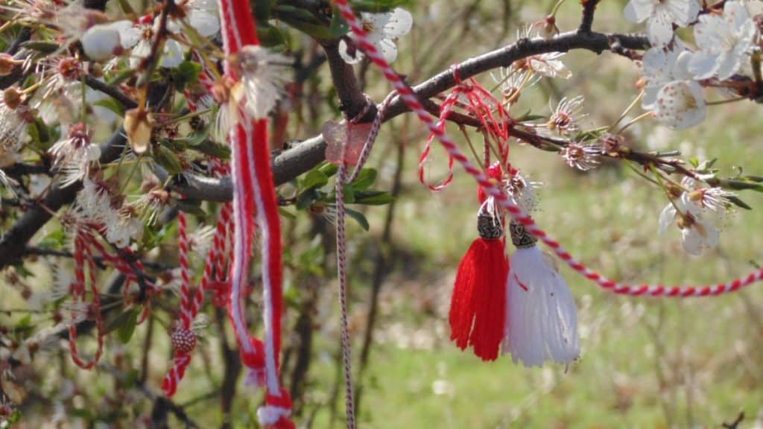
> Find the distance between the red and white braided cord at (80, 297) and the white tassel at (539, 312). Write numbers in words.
Six inches
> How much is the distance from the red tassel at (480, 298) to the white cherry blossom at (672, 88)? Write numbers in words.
Four inches
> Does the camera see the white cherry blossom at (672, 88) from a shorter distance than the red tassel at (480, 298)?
Yes
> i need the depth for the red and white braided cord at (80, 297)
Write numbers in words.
Twenty inches
